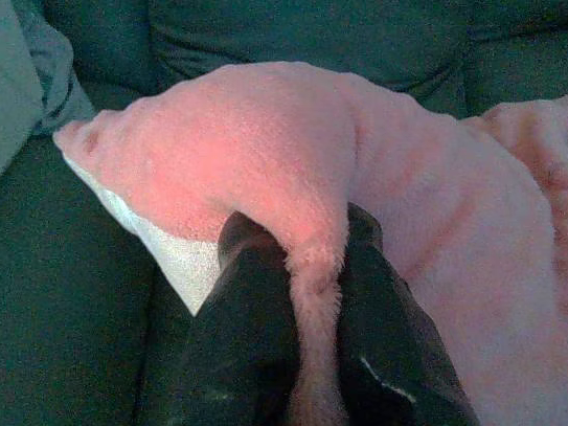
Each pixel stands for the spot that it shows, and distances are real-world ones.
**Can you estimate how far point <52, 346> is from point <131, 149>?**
25.8 cm

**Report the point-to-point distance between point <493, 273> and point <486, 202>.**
2.3 cm

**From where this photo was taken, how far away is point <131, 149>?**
12.4 cm

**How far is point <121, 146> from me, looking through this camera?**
13.2 cm

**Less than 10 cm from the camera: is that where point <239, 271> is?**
Yes

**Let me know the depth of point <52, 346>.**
31.3 cm

